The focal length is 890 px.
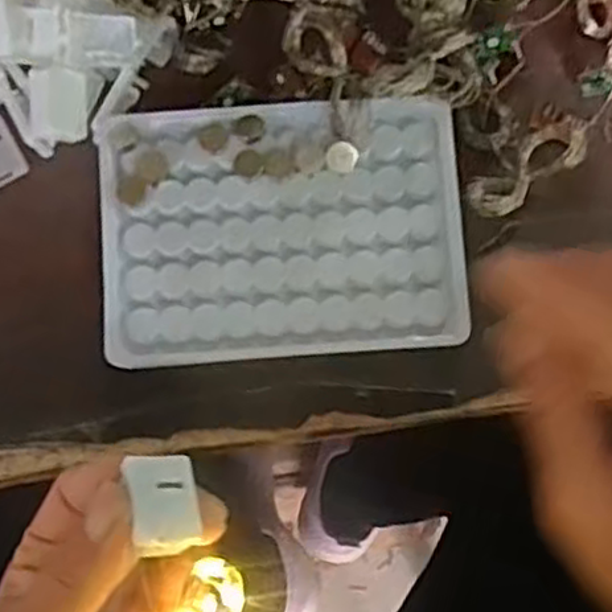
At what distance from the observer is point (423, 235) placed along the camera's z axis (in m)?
0.329

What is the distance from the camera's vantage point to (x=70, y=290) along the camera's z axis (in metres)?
0.350

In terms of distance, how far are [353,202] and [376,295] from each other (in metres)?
0.036

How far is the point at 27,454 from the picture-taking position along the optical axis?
13.06 inches

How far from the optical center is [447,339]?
323 mm

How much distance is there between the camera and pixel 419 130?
1.112 ft

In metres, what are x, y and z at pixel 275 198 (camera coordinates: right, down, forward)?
(-0.011, -0.039, 0.332)

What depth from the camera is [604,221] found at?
0.349 m

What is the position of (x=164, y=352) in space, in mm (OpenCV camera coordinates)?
(-51, 17, 322)

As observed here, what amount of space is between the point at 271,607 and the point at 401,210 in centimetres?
53.0

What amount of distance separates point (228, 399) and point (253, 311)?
36 millimetres

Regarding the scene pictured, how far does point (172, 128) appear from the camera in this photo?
13.32 inches

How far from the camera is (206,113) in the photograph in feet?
1.112

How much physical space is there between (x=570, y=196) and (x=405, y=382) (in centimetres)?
9.9

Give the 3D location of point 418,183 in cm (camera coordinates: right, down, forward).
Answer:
(4.2, -4.5, 33.4)

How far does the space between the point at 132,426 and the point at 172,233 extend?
7.4 cm

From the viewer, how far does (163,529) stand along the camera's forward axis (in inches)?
9.33

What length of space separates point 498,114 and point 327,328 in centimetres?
11.3
